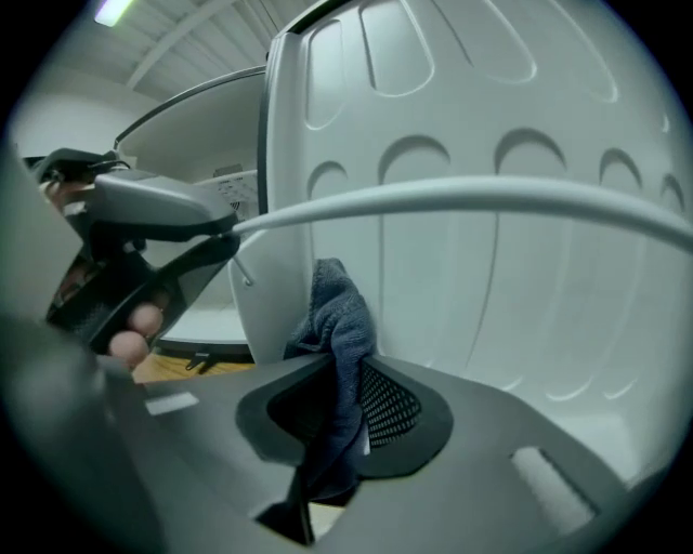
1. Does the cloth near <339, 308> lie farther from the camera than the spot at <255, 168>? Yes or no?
No.
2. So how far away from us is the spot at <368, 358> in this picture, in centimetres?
Approximately 9.4 centimetres.
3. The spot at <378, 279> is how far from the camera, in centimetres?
Approximately 10.4 centimetres.
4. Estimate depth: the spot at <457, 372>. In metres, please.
Approximately 0.087 metres.
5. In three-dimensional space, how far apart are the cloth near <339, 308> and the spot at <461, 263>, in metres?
Approximately 0.076 metres.
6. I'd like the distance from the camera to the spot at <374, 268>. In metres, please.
Approximately 0.104 metres.
